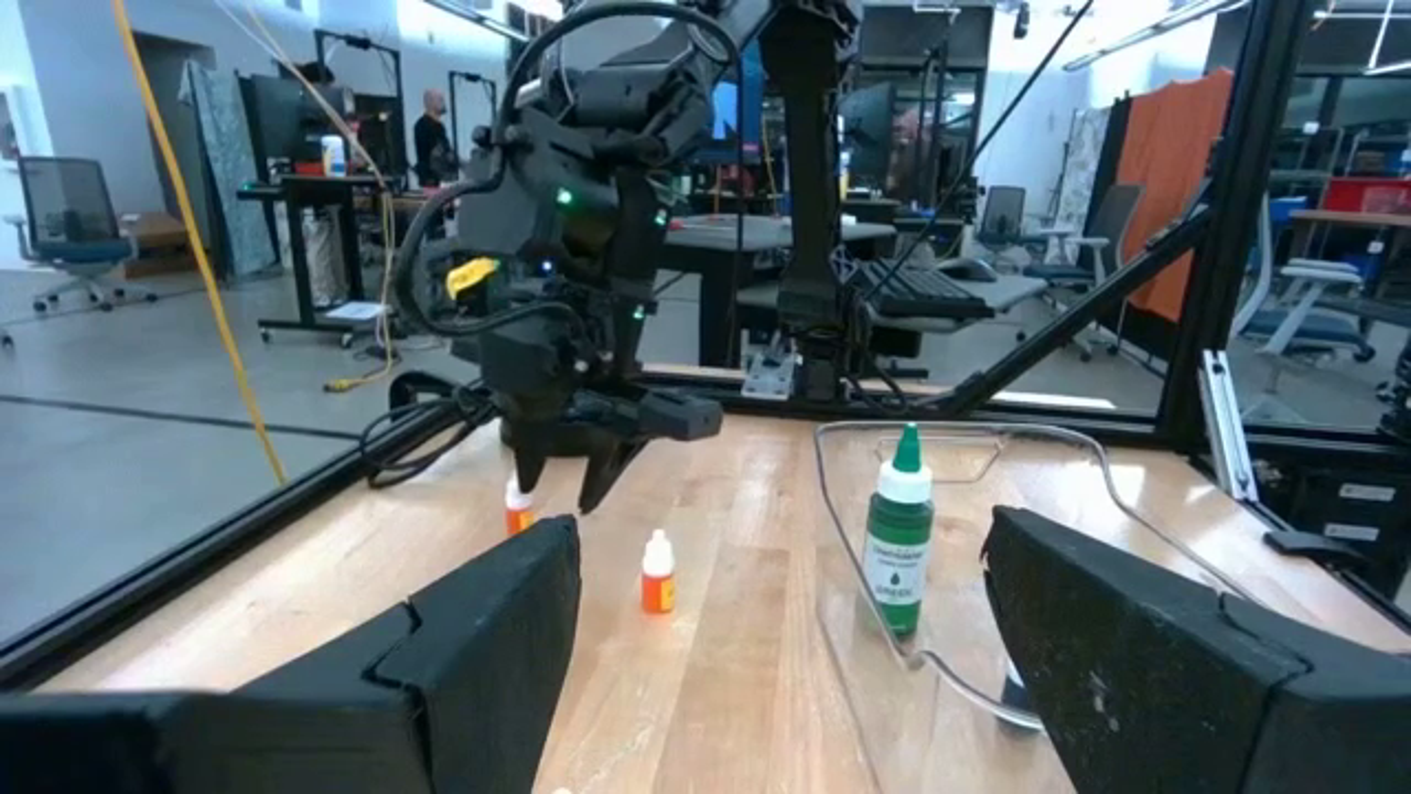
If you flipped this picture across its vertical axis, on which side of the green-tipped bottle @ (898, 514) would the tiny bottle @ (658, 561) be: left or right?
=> right
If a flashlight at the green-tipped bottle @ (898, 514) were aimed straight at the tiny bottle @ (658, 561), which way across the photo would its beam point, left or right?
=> left
